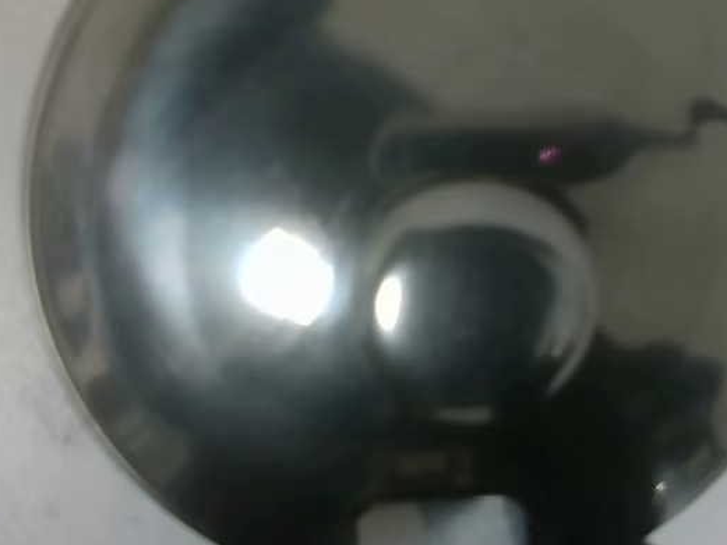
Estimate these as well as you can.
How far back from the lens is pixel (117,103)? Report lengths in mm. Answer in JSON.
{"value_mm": 161}
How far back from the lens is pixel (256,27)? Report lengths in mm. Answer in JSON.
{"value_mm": 162}
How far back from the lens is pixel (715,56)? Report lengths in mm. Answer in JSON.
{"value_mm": 172}
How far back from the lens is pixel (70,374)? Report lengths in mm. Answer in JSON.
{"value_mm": 170}
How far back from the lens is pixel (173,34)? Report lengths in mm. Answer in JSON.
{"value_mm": 160}
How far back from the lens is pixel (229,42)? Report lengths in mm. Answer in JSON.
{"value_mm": 162}
